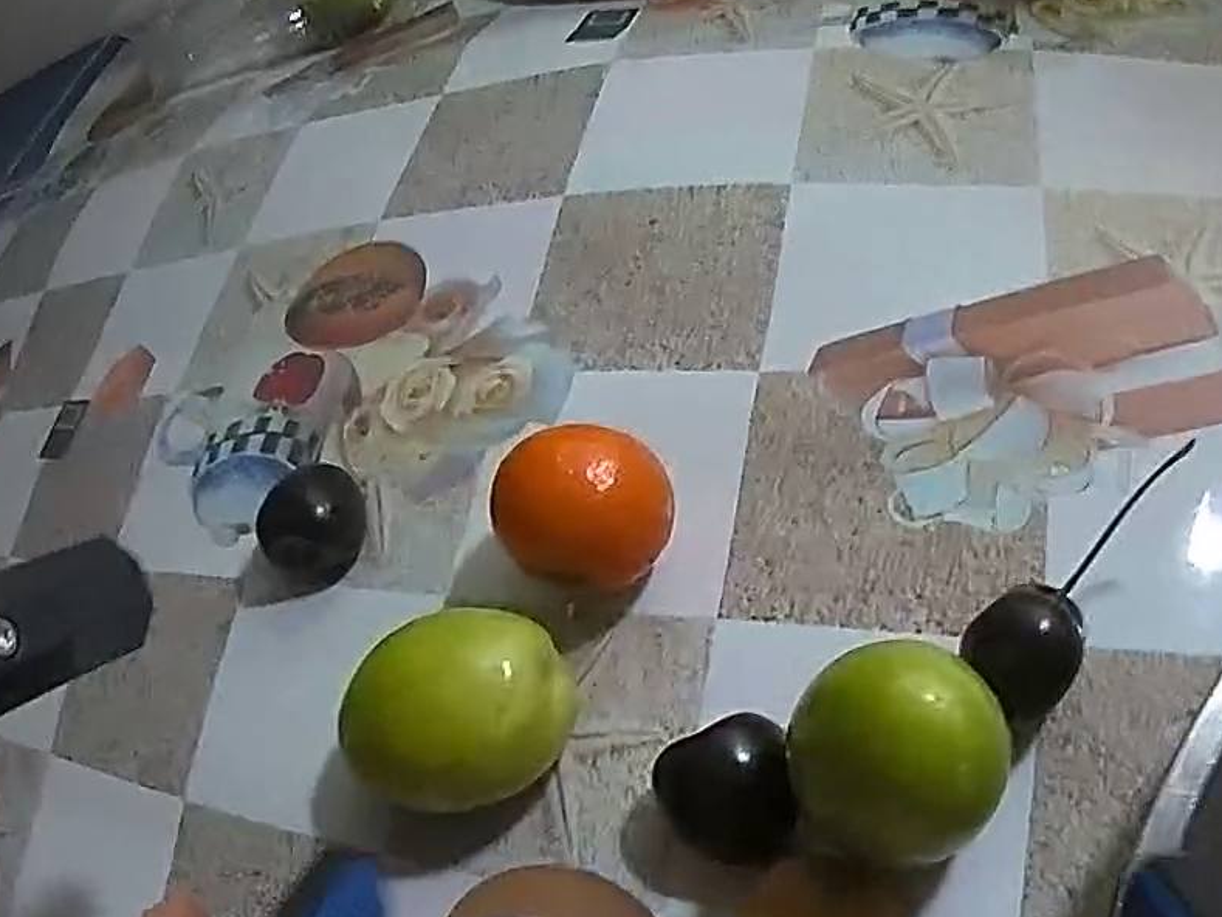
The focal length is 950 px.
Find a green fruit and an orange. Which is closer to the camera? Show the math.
Green fruit: at (899, 739), depth ≈ 12.8 cm
Orange: at (580, 494), depth ≈ 17.9 cm
Depths: 12.8 < 17.9
Closer: green fruit
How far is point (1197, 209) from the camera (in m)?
0.209
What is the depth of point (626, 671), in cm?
19.9
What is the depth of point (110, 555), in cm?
12.6
